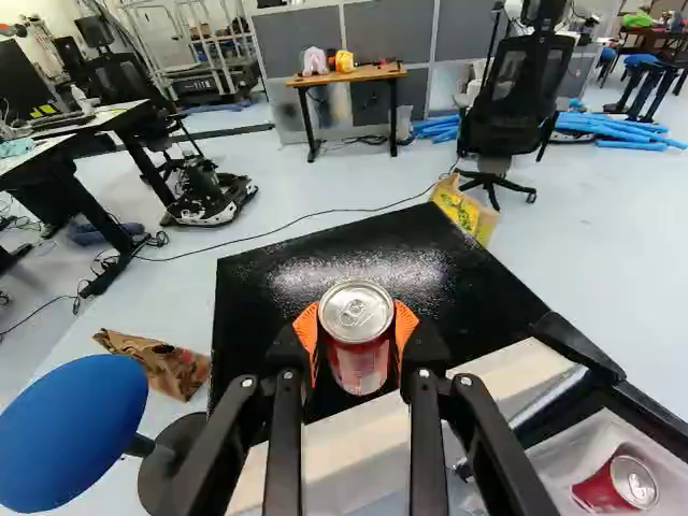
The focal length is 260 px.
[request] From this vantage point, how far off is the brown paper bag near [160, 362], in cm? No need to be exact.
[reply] 94
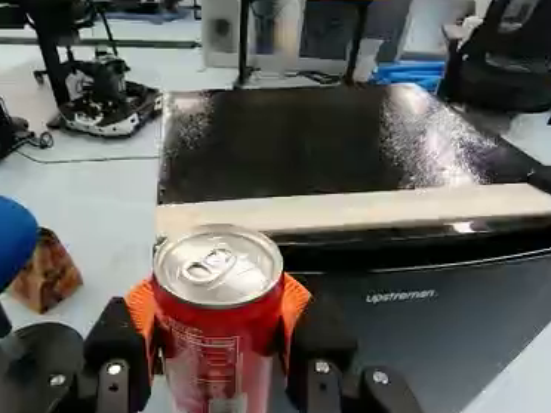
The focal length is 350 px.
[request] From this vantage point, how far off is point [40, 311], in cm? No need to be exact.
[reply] 107
